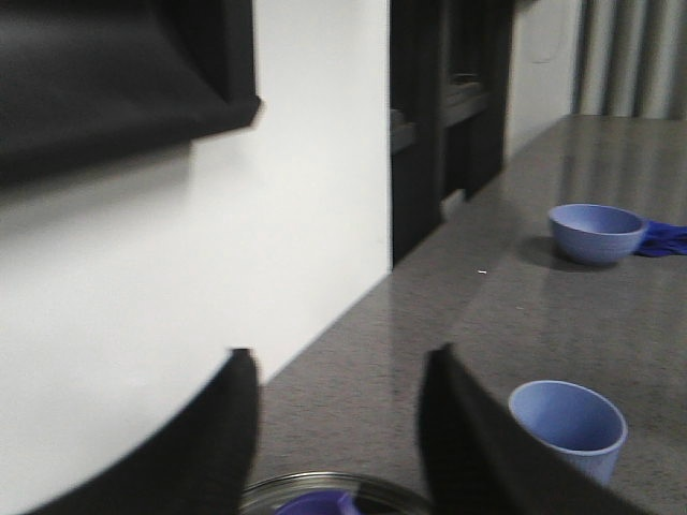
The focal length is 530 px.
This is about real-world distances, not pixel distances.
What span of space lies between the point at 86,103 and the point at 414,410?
43.0cm

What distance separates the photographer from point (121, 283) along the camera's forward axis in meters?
0.417

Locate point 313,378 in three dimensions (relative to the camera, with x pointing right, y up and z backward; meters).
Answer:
(-0.035, -0.166, -0.619)

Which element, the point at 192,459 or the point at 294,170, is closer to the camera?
the point at 192,459

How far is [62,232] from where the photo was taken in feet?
1.199

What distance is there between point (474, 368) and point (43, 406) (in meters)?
0.452

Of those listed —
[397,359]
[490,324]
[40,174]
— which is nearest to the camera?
[40,174]

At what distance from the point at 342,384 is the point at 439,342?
15.2cm

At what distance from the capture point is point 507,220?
1108mm

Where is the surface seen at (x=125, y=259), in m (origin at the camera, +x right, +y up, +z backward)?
(-0.171, -0.018, -0.415)

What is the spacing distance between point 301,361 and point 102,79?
0.419m

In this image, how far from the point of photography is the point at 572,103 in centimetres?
241.6

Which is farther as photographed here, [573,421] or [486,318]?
[486,318]

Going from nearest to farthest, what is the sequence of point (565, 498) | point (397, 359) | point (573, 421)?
point (565, 498), point (573, 421), point (397, 359)

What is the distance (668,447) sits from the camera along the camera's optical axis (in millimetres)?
514

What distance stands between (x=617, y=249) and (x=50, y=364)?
0.796 m

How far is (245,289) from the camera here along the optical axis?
0.555 metres

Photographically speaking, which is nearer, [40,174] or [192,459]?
[192,459]

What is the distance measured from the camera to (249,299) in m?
0.566

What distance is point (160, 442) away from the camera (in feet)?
0.257

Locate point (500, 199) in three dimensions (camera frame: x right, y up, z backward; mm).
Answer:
(370, 87, -1252)

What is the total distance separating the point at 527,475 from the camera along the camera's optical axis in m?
0.071

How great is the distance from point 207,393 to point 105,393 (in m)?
0.383
